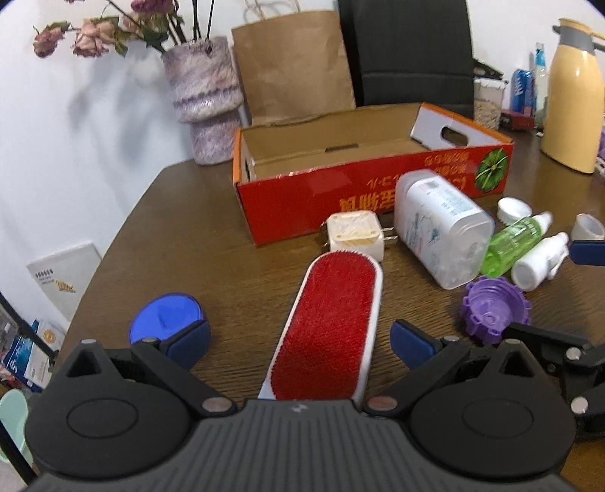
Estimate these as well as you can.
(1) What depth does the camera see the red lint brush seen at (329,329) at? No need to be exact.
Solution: 0.16 meters
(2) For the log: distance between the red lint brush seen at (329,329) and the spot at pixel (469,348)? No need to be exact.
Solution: 0.09 meters
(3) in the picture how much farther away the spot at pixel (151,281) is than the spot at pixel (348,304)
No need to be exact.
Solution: 0.09 meters
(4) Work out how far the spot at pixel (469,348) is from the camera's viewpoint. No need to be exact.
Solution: 0.08 meters
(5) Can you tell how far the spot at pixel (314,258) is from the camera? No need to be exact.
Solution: 0.25 meters
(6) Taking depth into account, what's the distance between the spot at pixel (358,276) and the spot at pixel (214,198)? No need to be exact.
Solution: 0.27 meters
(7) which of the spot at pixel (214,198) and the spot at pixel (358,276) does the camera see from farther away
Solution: the spot at pixel (214,198)
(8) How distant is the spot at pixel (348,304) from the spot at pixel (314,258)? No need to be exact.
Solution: 0.09 meters
